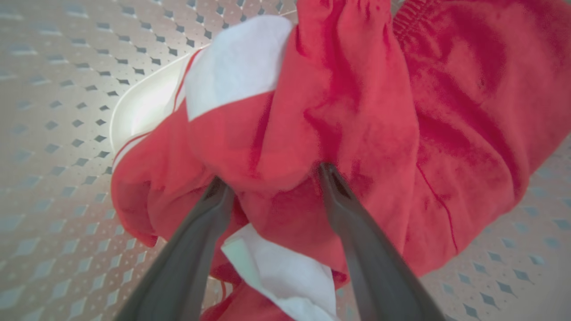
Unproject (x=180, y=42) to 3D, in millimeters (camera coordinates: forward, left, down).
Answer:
(138, 68, -72)

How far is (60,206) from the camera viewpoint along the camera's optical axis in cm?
11.2

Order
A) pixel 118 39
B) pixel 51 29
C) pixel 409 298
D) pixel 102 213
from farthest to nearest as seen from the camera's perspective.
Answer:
pixel 102 213
pixel 118 39
pixel 51 29
pixel 409 298

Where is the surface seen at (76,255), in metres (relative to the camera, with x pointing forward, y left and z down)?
(0.111, 0.114, 0.056)

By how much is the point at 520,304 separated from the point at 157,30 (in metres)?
0.247

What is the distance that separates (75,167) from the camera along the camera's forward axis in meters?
0.123

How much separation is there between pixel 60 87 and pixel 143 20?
2.20 inches

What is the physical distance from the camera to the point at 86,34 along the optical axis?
0.094 metres

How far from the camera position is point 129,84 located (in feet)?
0.478

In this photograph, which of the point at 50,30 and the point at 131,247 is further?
the point at 131,247

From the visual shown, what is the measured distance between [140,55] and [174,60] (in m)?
0.024

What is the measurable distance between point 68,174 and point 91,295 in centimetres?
6.8

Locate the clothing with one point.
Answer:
(366, 111)

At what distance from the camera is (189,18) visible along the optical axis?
4.84 inches

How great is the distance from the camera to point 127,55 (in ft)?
0.405

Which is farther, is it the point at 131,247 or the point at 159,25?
the point at 131,247

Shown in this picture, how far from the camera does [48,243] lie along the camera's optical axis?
0.331 ft

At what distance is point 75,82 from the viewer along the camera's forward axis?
112mm
